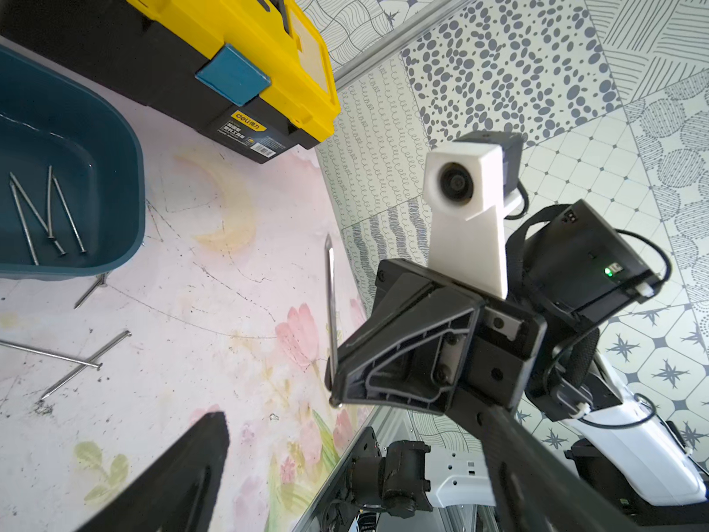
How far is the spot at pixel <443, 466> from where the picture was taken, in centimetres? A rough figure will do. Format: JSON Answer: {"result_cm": 44}
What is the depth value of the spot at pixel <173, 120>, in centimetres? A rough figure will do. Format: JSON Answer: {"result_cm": 41}
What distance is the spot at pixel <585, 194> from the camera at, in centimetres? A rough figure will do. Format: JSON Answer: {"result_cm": 58}
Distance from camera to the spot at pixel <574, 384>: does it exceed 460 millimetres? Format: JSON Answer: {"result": false}
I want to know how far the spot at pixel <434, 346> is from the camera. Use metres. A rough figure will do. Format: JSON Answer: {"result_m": 0.16}
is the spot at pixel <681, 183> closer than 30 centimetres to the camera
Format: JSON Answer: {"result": false}
